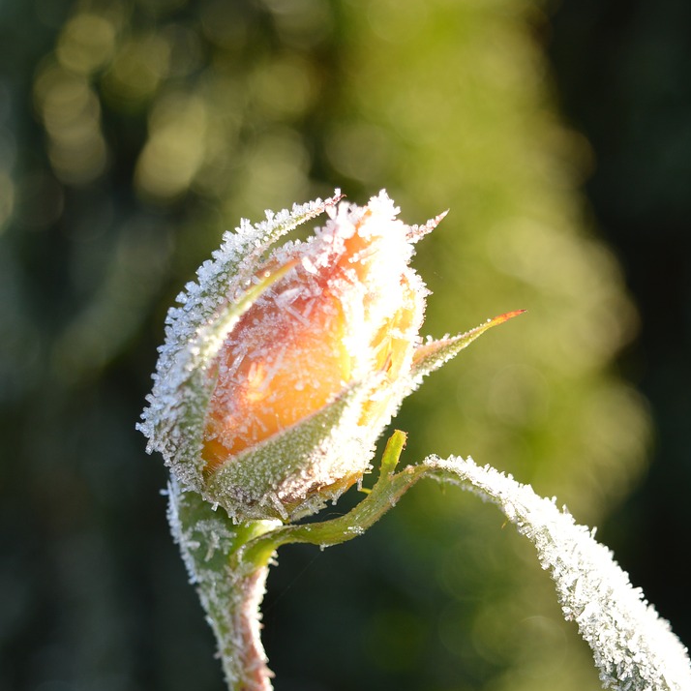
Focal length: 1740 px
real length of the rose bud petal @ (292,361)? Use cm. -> 2.8 cm.
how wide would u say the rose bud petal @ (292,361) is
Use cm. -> 2.0 cm.
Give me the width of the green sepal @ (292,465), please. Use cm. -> 0.7 cm.
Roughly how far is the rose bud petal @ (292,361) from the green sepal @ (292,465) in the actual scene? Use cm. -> 0.8 cm.
